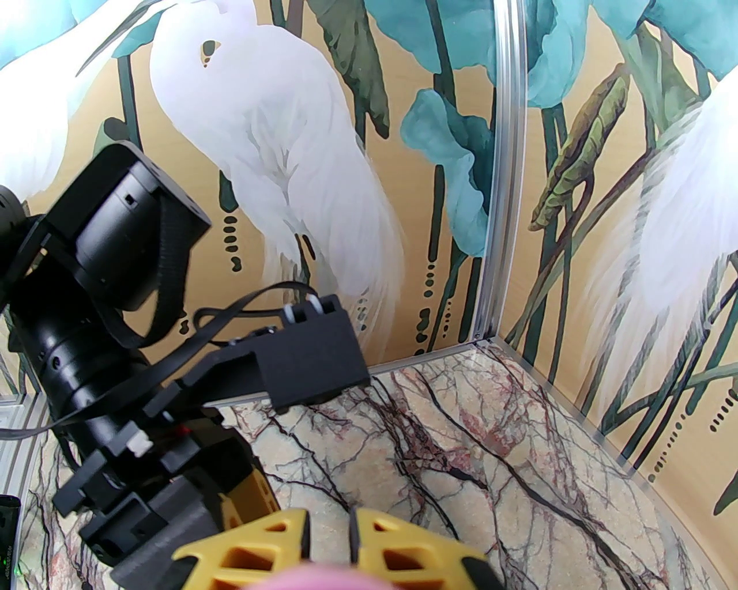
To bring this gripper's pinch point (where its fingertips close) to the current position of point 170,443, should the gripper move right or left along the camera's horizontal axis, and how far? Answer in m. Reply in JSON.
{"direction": "left", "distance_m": 0.065}

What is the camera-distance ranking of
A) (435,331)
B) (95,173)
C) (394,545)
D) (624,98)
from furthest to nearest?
(435,331) → (624,98) → (95,173) → (394,545)

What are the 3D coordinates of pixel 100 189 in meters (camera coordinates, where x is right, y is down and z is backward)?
(-0.100, -0.047, -0.140)

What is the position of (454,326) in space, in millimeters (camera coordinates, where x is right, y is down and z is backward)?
(209, 48, -641)

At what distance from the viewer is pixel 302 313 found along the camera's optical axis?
0.555ft

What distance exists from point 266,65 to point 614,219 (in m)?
0.449

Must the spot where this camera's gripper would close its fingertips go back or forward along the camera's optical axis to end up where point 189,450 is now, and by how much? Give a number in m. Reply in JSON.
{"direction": "forward", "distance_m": 0.043}

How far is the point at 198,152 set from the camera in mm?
406

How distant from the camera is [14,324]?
5.68 inches

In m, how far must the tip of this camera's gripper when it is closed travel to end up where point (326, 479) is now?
0.317

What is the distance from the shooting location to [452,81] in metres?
0.446

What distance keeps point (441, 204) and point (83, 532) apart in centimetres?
54.4

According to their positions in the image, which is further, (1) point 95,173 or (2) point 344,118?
(2) point 344,118

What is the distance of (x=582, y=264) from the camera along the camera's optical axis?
424 millimetres

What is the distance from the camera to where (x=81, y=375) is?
137mm

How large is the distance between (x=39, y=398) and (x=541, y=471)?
0.705 meters

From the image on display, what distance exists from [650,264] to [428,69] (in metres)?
0.369

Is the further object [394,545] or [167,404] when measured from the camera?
[167,404]

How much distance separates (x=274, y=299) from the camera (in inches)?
20.43

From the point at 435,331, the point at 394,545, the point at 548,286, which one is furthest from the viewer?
the point at 435,331

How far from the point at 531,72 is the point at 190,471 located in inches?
23.18

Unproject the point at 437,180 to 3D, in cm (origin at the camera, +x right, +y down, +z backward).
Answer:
(14.7, -16.5, -50.8)

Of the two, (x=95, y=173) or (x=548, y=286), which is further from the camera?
(x=548, y=286)

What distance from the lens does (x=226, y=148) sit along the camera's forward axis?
414 mm

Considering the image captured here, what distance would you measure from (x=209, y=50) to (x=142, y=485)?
428 mm

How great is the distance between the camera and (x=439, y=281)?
1.930ft

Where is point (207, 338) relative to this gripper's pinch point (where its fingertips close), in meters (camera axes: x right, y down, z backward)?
(-0.056, -0.032, -0.070)
